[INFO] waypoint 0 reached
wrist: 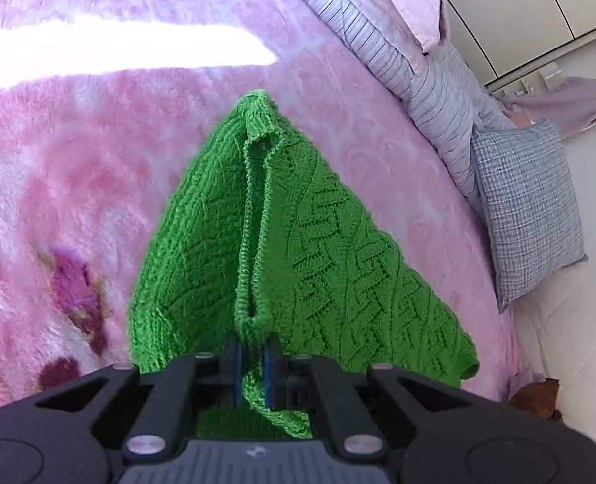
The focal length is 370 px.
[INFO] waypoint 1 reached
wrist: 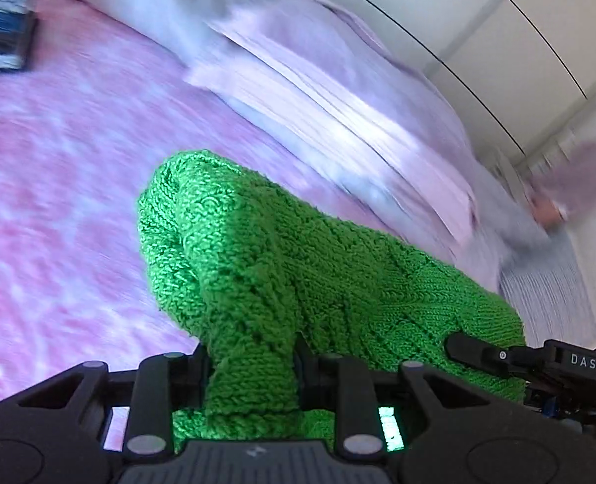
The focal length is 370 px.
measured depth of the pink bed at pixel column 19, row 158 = 43.2 centimetres
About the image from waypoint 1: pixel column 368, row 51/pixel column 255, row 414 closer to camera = pixel column 255, row 414
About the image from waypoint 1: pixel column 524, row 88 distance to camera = 185.2 centimetres
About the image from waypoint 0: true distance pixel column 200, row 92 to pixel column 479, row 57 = 220.5 centimetres
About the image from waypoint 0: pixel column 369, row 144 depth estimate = 51.0 centimetres
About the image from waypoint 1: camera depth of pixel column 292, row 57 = 77.2 centimetres
